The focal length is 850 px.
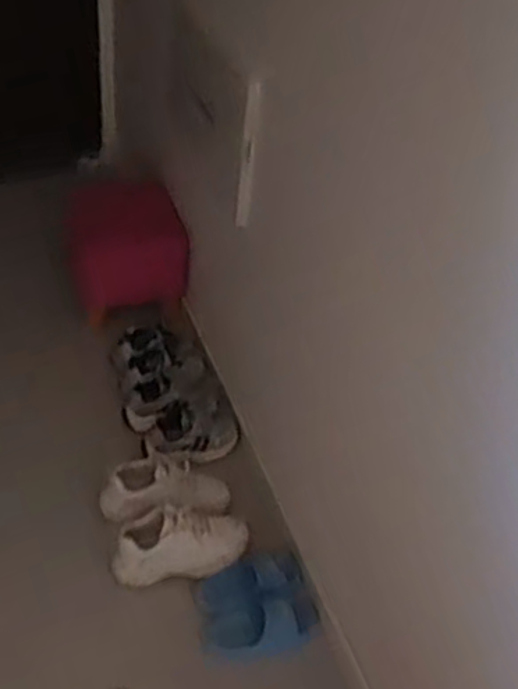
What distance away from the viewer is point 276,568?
143.1 centimetres

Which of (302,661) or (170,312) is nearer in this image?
(302,661)

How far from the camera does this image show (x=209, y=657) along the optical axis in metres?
1.439

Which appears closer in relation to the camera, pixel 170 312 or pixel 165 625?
pixel 165 625

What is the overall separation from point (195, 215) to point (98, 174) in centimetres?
62.8

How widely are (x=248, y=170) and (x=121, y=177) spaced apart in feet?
2.772

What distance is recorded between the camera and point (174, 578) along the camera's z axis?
1434 millimetres

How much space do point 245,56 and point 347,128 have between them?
26.0 cm

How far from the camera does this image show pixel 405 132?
1.175 m

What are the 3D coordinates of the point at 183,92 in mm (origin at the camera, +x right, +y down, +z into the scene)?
(-141, -470, 1563)

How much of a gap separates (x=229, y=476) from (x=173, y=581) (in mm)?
229

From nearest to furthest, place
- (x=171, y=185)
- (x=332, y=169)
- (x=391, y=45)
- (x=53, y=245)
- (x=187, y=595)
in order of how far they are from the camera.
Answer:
(x=391, y=45) → (x=332, y=169) → (x=187, y=595) → (x=171, y=185) → (x=53, y=245)

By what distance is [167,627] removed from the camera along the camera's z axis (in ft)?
4.809

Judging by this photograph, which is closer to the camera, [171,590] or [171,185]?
[171,590]

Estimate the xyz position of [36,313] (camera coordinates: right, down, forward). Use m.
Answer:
(-0.507, -0.070, 1.914)

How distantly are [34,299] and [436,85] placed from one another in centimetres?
114.3

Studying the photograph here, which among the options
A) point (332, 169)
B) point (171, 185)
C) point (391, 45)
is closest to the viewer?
point (391, 45)

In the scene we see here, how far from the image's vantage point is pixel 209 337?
169.9 cm

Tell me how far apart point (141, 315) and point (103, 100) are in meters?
0.627

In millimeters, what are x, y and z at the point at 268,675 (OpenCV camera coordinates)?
(12, 527, 1401)

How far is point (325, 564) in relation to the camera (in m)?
1.438

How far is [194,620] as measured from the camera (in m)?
1.441

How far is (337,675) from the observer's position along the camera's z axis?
4.483 feet
